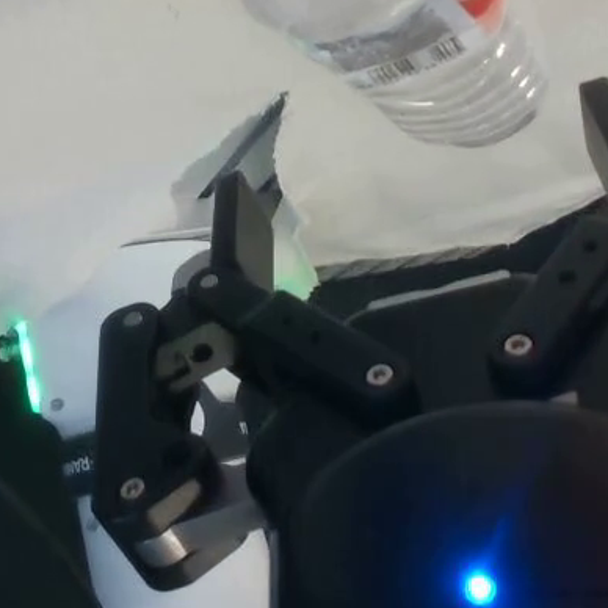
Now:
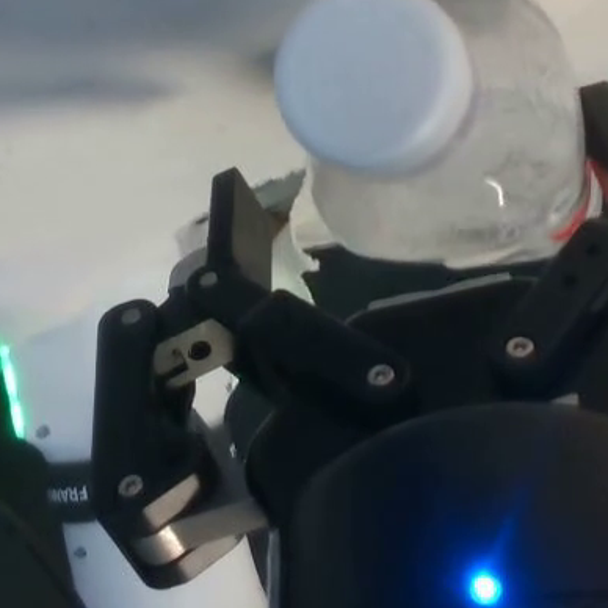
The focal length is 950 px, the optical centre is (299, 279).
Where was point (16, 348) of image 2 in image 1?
[32, 323]
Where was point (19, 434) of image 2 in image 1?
[35, 409]
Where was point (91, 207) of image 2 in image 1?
[77, 140]
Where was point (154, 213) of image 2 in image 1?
[144, 161]
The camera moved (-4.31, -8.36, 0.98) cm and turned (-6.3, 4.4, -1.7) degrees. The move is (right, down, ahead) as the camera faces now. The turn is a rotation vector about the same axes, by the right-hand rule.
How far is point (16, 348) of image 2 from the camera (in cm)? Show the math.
Same point in image 1: (32, 323)
Lens distortion: small
Corrected for the turn = (32, 323) rotated by (6.3, -4.4, 1.7) degrees = (-49, 209)
Shift in y = 209 - 348 = -139 px
Pixels from centre = 209 - 279 = -70 px
Depth = (focal length * move down - pixels from centre * move ahead) / shift = (950 * (-8.36) - (-70) * 0.98) / (-139) = (-7942 - (-68.6)) / (-139) = -7873.4 / (-139) = 56.6 cm
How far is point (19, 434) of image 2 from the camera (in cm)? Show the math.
Same point in image 1: (35, 409)
Lens distortion: small
Corrected for the turn = (35, 409) rotated by (6.3, -4.4, 1.7) degrees = (-45, 297)
Shift in y = 297 - 434 = -137 px
Pixels from centre = 297 - 279 = 18 px
Depth = (focal length * move down - pixels from centre * move ahead) / shift = (950 * (-8.36) - 18 * 0.98) / (-137) = (-7942 - 17.64) / (-137) = -7959.64 / (-137) = 58.1 cm
